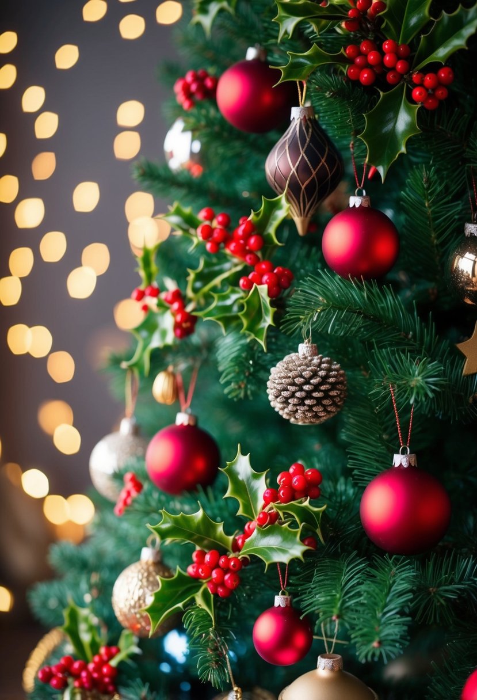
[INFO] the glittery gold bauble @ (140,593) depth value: 81.6 centimeters
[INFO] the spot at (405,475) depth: 68.3 centimeters
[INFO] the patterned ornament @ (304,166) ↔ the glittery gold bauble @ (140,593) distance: 37.6 centimeters
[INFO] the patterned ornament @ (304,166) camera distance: 74.2 centimeters
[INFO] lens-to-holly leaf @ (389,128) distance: 71.0 centimeters
